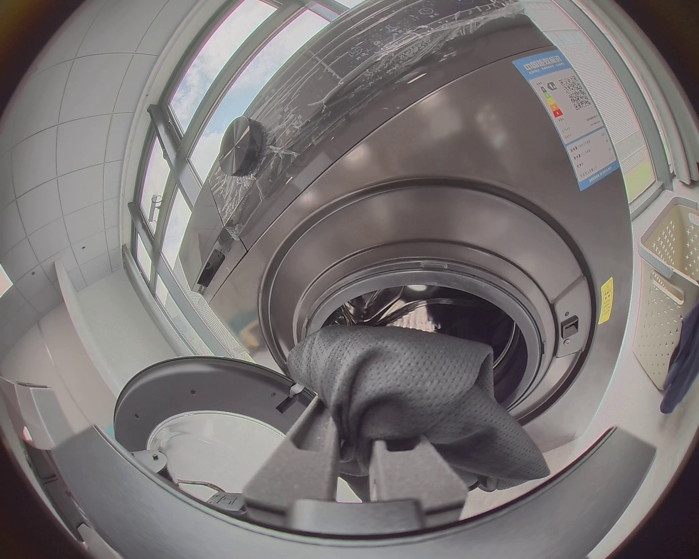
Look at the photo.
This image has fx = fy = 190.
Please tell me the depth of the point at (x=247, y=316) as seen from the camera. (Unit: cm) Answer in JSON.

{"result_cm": 27.8}

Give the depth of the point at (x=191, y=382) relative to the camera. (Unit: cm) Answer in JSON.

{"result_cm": 20.8}

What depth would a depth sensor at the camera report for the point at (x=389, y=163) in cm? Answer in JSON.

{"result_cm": 12.5}

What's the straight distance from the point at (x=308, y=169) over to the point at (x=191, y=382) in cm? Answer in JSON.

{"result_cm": 32.7}

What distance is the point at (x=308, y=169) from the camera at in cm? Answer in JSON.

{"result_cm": 14.3}

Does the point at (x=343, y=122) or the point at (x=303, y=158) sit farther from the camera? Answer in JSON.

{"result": "point at (x=303, y=158)"}

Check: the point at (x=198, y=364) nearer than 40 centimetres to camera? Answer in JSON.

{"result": true}

